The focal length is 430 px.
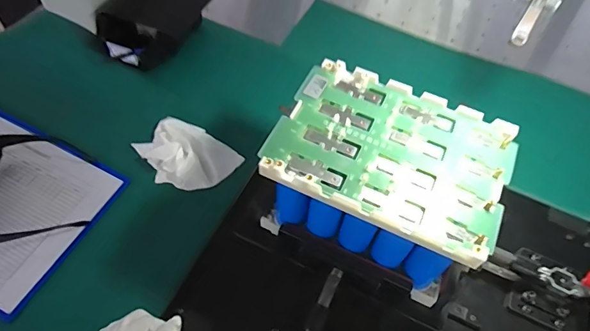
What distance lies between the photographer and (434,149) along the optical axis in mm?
473

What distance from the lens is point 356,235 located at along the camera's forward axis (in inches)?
19.84

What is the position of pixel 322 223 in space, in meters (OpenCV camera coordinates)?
(0.033, 0.068, 0.512)

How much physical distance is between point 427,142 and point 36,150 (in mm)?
524

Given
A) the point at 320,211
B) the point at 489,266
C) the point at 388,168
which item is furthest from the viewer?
the point at 489,266

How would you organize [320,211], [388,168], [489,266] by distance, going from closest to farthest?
[388,168] < [320,211] < [489,266]

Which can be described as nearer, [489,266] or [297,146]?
[297,146]

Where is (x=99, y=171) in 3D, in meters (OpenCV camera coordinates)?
(-0.279, 0.009, 0.618)

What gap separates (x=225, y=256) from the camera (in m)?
0.555

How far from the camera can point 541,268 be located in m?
0.526

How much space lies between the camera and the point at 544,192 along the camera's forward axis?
631mm

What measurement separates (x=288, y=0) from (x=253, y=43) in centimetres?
84.5

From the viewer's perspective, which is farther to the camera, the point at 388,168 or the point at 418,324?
the point at 418,324

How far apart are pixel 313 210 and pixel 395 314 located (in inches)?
6.24

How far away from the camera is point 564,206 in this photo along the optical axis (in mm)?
617

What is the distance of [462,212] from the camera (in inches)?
17.16

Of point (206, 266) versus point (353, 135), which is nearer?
point (353, 135)

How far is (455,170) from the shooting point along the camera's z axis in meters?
0.459

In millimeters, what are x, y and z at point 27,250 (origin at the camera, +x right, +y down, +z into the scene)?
(-339, 108, 548)

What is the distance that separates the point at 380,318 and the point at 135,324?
0.903ft

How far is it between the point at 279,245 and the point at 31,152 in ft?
1.225

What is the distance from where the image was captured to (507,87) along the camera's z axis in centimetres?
73.8

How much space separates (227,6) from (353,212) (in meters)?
1.181
